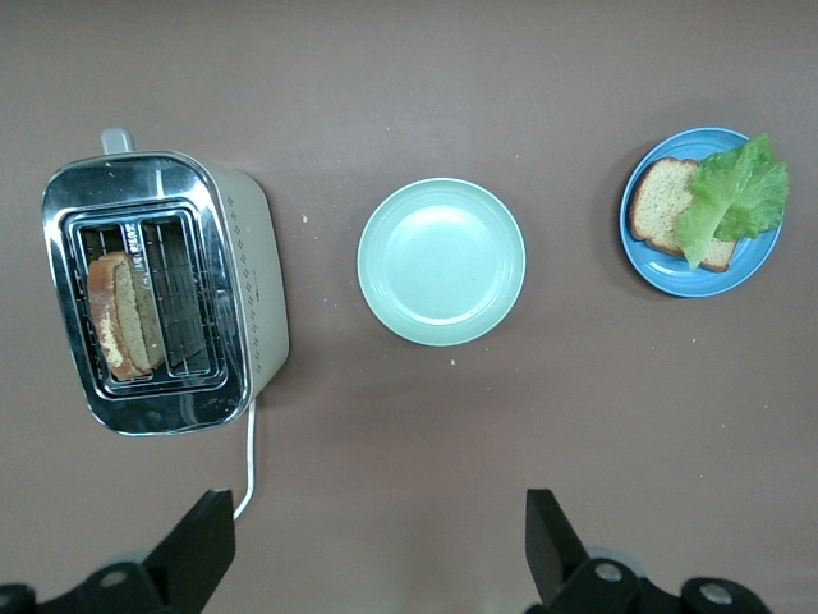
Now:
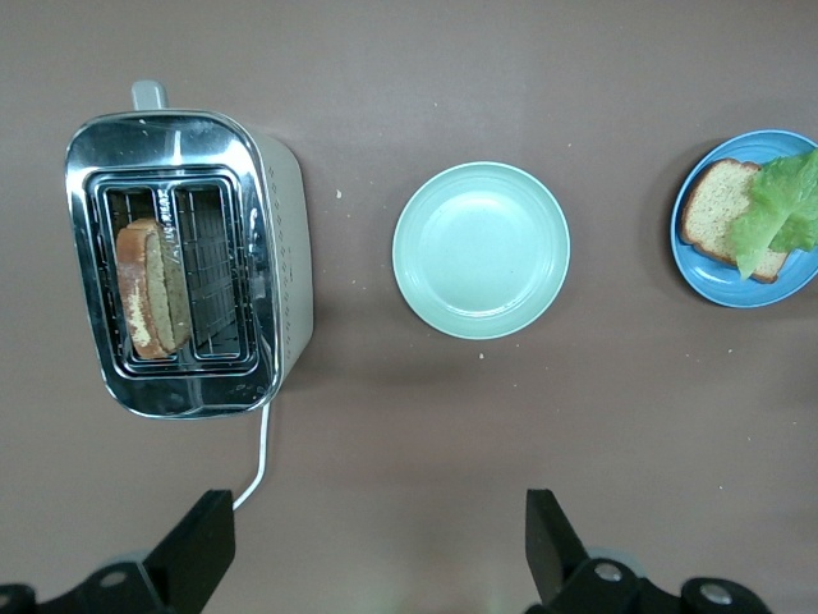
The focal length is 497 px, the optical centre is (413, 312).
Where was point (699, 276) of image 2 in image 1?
[654, 270]
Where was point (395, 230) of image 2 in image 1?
[358, 248]
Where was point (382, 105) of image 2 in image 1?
[339, 134]
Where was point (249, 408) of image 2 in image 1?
[224, 421]
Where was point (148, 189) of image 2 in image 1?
[117, 225]
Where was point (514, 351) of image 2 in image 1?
[484, 355]
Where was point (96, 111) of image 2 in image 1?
[71, 158]
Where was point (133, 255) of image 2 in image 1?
[102, 283]
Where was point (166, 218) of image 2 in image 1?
[135, 249]
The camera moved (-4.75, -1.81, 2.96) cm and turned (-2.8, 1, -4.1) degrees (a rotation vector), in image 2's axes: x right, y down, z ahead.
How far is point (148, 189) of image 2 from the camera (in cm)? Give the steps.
Same point in image 1: (117, 225)
Lens distortion: small
With the camera's turn undone = (117, 225) rotated by (2.8, -1, 4.1) degrees = (110, 177)
Shift in x = 110 - 148 = -38 px
Pixels from centre = 110 - 413 = -303 px
Depth = (focal length * move right - pixels from centre * move ahead) / shift = (497 * (-4.75) - (-303) * 2.96) / (-38) = (-2360.75 - (-896.88)) / (-38) = -1463.87 / (-38) = 38.5 cm
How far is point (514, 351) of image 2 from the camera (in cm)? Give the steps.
Same point in image 1: (484, 355)
Lens distortion: small
With the camera's turn undone = (484, 355) rotated by (2.8, -1, 4.1) degrees = (473, 335)
Shift in x = 473 - 514 = -41 px
Pixels from centre = 473 - 413 = 60 px
Depth = (focal length * move right - pixels from centre * move ahead) / shift = (497 * (-4.75) - 60 * 2.96) / (-41) = (-2360.75 - 177.6) / (-41) = -2538.35 / (-41) = 61.9 cm
